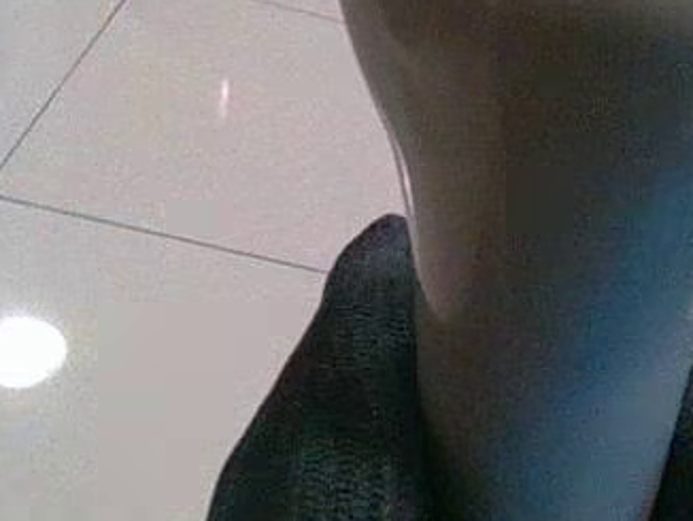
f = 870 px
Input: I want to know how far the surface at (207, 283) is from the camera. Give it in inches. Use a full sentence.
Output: The surface at (207, 283) sits 35.8 inches from the camera.
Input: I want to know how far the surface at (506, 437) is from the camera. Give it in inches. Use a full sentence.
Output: The surface at (506, 437) sits 2.3 inches from the camera.
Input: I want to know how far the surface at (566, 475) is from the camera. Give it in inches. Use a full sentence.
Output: The surface at (566, 475) sits 2.4 inches from the camera.
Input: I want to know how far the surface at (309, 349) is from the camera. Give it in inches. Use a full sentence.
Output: The surface at (309, 349) sits 2.8 inches from the camera.
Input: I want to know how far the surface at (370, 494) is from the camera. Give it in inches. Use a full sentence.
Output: The surface at (370, 494) sits 2.3 inches from the camera.
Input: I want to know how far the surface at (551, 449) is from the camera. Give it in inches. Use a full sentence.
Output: The surface at (551, 449) sits 2.3 inches from the camera.
